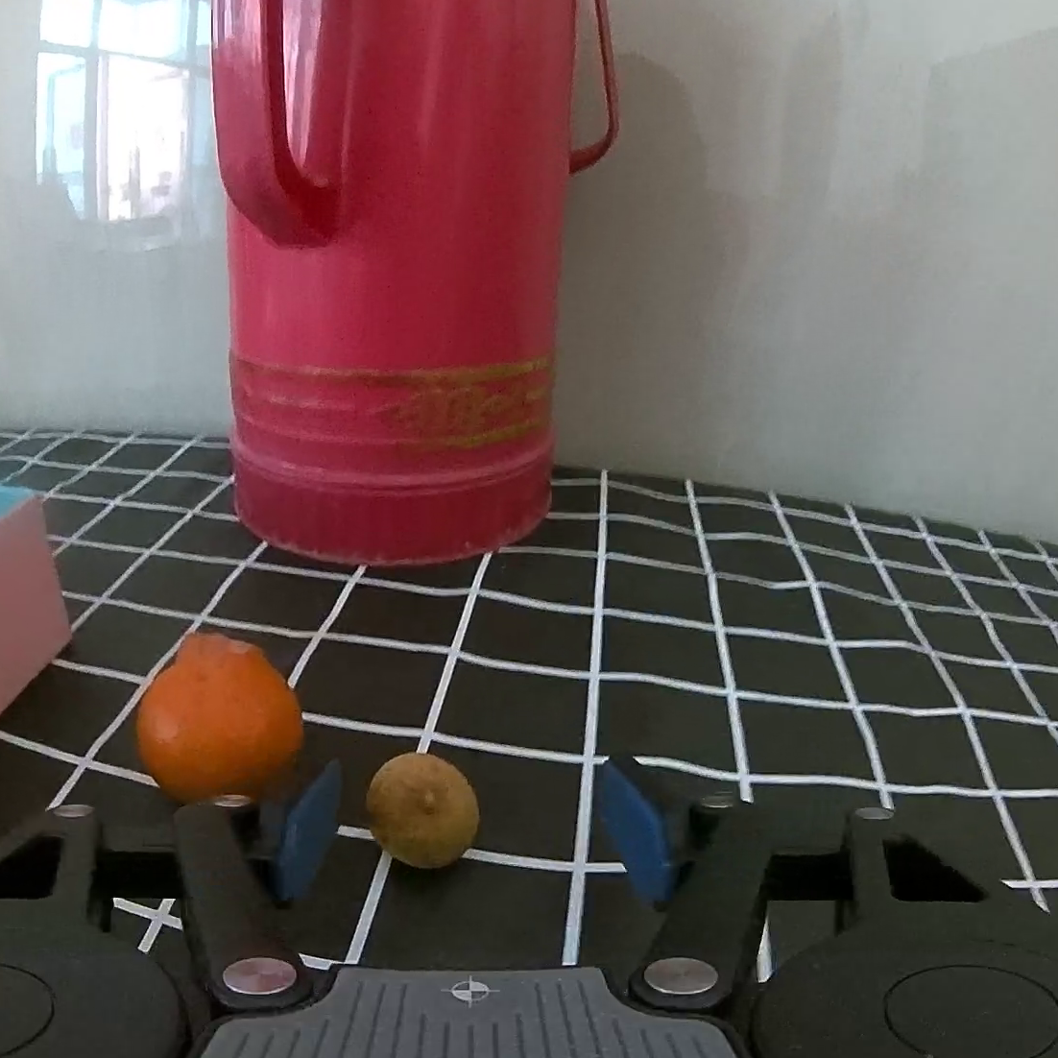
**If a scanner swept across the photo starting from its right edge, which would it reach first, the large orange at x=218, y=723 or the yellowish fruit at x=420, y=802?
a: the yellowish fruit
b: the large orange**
a

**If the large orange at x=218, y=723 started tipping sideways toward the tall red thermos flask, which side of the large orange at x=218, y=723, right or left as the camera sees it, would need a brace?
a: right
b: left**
a

